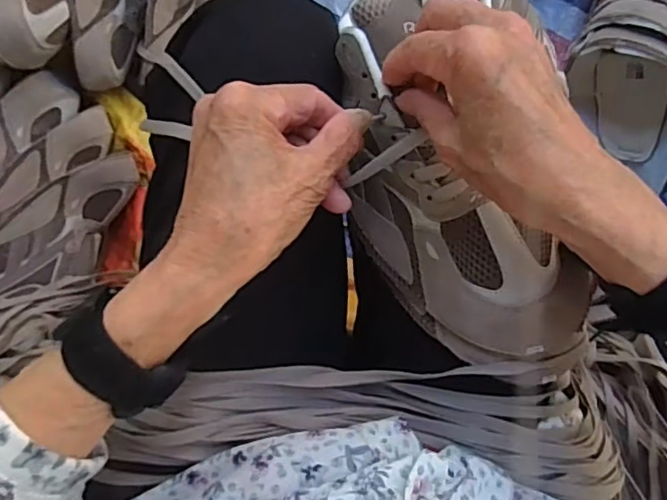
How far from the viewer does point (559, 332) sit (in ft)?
1.072

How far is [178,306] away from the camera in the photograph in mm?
270

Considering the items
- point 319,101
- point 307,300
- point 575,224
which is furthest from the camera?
point 307,300

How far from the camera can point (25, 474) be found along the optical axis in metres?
0.271

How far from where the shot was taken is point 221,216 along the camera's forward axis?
26.8 cm

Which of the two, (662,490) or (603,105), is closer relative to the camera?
(662,490)

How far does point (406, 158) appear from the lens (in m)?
0.331

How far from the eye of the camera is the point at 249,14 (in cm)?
37.2

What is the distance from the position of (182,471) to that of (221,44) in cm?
25.7

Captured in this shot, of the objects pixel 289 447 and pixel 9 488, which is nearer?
pixel 9 488

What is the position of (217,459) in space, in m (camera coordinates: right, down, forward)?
(-0.062, 0.116, 0.354)

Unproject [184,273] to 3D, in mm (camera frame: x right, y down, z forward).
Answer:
(-64, 9, 272)

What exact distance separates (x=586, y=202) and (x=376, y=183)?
0.150 meters

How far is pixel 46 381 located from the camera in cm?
27.5

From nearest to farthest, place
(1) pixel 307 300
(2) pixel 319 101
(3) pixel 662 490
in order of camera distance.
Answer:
(2) pixel 319 101, (1) pixel 307 300, (3) pixel 662 490

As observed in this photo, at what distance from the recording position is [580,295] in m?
0.319

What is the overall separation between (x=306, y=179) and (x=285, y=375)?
0.140 metres

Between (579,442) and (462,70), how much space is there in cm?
25.9

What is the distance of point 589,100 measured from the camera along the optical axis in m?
0.723

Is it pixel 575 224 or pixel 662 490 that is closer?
pixel 575 224

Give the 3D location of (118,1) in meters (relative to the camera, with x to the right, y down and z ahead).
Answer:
(-0.239, -0.284, 0.672)

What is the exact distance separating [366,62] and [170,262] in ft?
0.499

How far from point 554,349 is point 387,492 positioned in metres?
0.123
